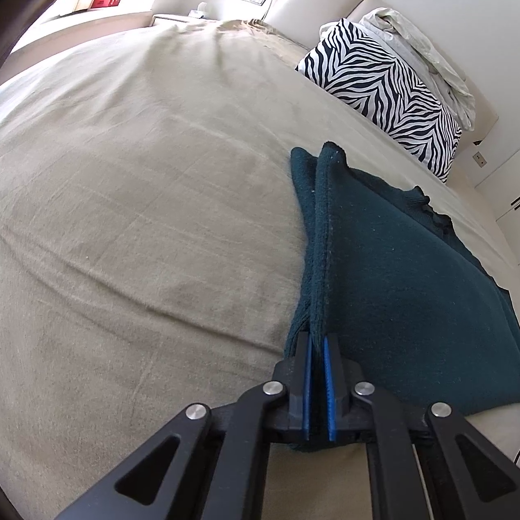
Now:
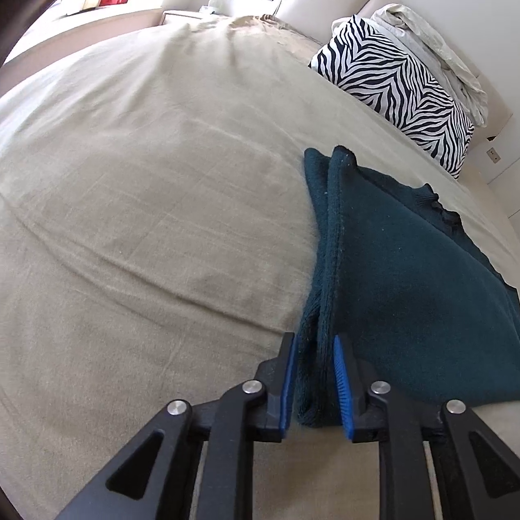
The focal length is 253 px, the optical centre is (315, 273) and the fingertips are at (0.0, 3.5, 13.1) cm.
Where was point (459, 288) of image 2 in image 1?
[455, 292]
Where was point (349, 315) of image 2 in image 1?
[341, 322]
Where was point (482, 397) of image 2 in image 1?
[481, 402]
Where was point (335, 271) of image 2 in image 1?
[325, 275]
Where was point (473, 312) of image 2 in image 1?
[470, 316]
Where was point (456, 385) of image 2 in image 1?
[455, 390]
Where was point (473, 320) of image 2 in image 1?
[470, 325]
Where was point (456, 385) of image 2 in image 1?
[454, 390]
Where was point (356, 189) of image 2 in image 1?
[345, 188]
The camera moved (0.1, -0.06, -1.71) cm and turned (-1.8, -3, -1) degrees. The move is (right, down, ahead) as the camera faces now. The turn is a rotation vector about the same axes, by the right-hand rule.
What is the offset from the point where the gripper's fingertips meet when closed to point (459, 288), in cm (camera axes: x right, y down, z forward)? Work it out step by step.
Match in image 1: (455, 292)
Lens distortion: too large to triangulate
Estimated depth ≈ 25.4 cm
Right of the camera ≈ 16.4 cm
Down from the camera ≈ 1.7 cm
From the fingertips = (right, down, depth) − fingertips = (16.4, 1.7, 25.4) − (0.0, 3.5, 13.1) = (16.4, -1.8, 12.3) cm
Would the fingertips close on that exact spot? no
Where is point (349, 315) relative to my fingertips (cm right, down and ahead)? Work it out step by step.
Match in image 1: (341, 322)
Lens distortion: small
With the camera's turn undone = (341, 322) rotated by (1.8, 3, 1) degrees = (353, 315)
Shift in x = 353 − 349 = 4 px, too small to triangulate
Estimated depth ≈ 16.4 cm
Right of the camera = (x − centre x) × depth ÷ focal length = (349 − 315) × 16.4 ÷ 253 = 2.2 cm
Down from the camera = (y − centre y) × depth ÷ focal length = (315 − 273) × 16.4 ÷ 253 = 2.7 cm
From the fingertips = (right, down, depth) − fingertips = (2.2, 2.7, 16.4) − (0.0, 3.5, 13.1) = (2.2, -0.8, 3.3) cm
Would the fingertips close on that exact spot? no
